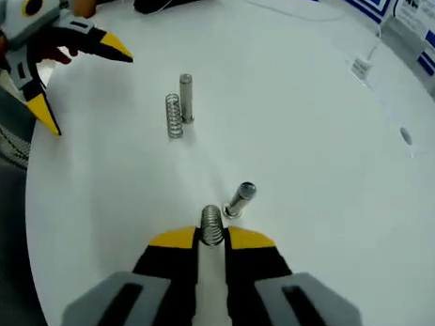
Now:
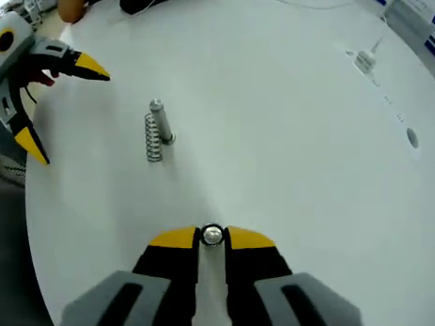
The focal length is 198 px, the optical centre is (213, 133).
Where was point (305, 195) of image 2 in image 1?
[315, 175]
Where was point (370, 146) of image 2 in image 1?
[369, 138]
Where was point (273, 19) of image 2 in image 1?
[278, 28]
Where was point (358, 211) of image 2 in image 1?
[363, 193]
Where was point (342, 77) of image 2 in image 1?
[341, 80]
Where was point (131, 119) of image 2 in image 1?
[149, 101]
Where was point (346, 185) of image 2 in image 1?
[350, 169]
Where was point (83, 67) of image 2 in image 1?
[107, 45]
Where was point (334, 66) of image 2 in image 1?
[334, 70]
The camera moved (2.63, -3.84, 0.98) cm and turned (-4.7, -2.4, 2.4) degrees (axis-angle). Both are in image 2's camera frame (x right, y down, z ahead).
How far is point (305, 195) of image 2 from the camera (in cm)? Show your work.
Same point in image 1: (315, 175)
Lens distortion: too large to triangulate
Depth: about 17.7 cm
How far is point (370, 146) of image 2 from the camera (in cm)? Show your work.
Same point in image 1: (369, 138)
Lens distortion: too large to triangulate
Depth: about 20.8 cm
